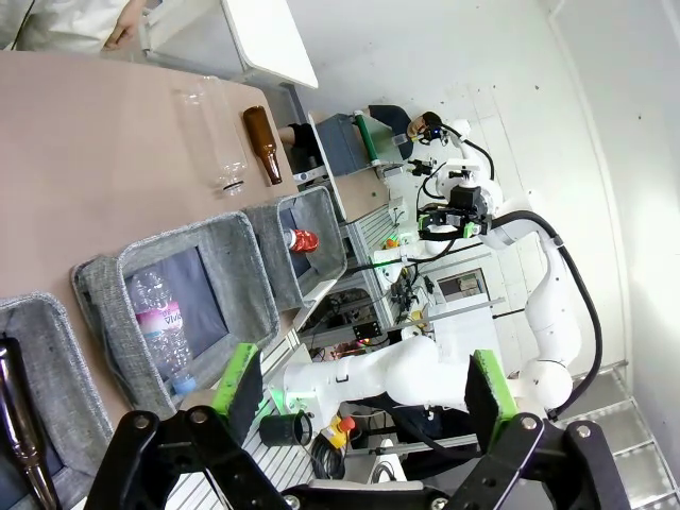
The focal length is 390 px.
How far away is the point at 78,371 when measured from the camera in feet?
0.951

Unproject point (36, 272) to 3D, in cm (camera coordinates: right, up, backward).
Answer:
(-35.2, -1.4, -34.9)

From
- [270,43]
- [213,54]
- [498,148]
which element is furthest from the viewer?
[498,148]

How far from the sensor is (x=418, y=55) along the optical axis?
9.583 ft

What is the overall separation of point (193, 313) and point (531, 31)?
10.858 ft

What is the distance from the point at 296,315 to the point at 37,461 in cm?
65.7

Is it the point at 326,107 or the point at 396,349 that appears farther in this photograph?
the point at 326,107

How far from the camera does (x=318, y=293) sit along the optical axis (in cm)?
84.4

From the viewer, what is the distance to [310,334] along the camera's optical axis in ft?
7.396

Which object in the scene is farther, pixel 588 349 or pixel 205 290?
pixel 588 349

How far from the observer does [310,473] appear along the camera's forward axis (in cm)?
95.0

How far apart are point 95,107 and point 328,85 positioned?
315.6 cm

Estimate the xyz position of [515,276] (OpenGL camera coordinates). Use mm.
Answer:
(1498, -137, -3052)

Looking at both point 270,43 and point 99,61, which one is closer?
point 99,61

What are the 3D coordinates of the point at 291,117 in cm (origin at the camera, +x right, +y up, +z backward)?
(-45.8, 136.1, -347.6)

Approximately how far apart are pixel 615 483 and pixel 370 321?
2.165 meters

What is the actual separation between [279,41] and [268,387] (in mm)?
1166

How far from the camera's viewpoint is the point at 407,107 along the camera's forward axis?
3.137m

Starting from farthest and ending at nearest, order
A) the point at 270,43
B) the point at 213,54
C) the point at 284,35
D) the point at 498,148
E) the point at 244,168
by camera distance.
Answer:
1. the point at 498,148
2. the point at 213,54
3. the point at 284,35
4. the point at 270,43
5. the point at 244,168

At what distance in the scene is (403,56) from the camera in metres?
2.964

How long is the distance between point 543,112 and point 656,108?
47.76 inches

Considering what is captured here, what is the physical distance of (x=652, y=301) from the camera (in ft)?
7.212

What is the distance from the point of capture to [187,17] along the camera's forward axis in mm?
1607
